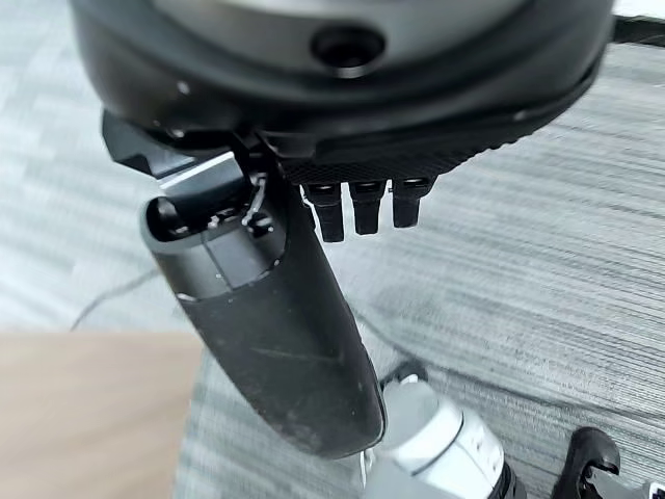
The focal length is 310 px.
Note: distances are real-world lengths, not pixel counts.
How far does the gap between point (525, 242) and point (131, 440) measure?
0.584 metres

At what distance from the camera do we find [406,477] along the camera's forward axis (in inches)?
9.08

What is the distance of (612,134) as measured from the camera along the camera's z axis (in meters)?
0.461

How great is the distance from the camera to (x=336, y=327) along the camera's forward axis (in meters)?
0.082

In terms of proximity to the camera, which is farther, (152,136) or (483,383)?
(483,383)

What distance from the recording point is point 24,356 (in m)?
0.253

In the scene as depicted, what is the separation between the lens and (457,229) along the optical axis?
1.613 feet

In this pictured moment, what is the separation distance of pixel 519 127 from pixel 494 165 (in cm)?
50.6

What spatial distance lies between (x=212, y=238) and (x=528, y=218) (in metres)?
0.517

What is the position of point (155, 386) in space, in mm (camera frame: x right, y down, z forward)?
(-227, 162, 402)

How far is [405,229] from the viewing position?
1.675 ft

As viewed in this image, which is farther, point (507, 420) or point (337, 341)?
point (507, 420)

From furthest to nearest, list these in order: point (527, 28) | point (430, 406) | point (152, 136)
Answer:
point (430, 406)
point (152, 136)
point (527, 28)

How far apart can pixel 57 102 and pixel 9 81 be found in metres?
0.214

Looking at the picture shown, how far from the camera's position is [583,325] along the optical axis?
1.430 feet

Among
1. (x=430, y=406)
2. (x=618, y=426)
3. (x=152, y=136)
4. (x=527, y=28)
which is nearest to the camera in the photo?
(x=527, y=28)

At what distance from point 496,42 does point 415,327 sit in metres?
0.473

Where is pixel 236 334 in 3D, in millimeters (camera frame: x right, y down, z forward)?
(-24, 19, 78)

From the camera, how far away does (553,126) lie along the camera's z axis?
0.482 metres

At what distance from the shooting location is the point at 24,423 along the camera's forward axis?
10.10 inches

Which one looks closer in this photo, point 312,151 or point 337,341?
point 312,151

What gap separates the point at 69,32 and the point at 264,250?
3.642ft

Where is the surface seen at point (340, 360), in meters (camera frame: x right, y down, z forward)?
(0.002, 0.027, 0.084)
